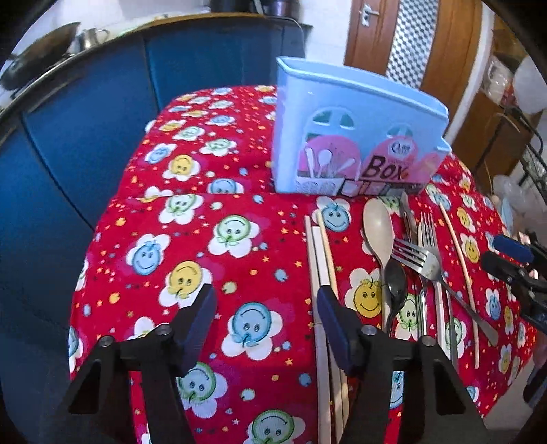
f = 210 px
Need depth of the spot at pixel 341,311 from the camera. roughly 9.0 cm
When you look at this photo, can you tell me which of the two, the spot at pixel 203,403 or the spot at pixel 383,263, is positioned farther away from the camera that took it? the spot at pixel 383,263
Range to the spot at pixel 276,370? roughly 11.0 cm
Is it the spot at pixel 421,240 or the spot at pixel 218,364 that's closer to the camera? the spot at pixel 218,364
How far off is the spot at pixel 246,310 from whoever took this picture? roughly 13.1 cm
